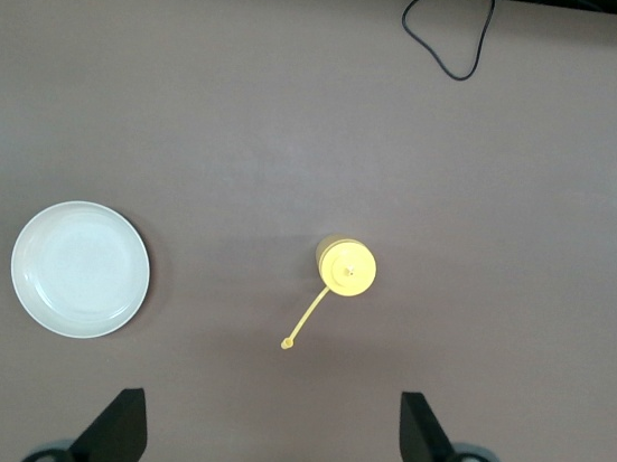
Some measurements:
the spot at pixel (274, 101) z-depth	0.64 meters
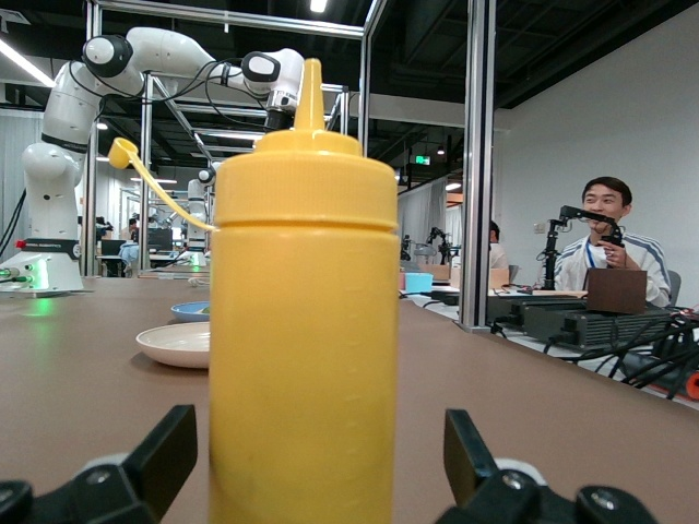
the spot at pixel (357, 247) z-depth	0.12 meters
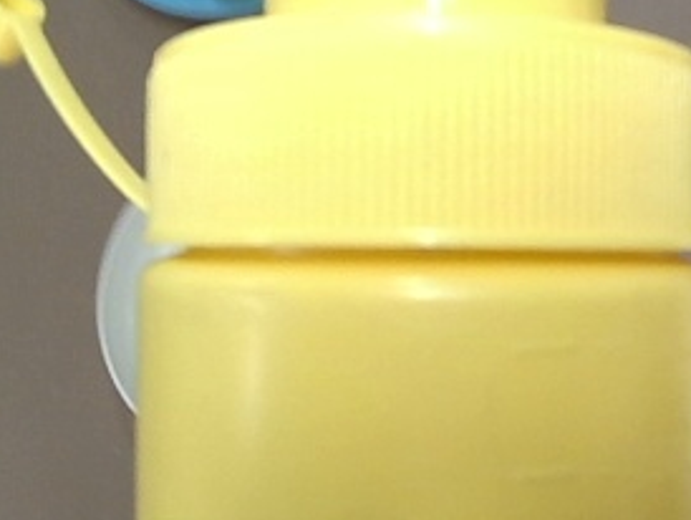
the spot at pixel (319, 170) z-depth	0.08 meters
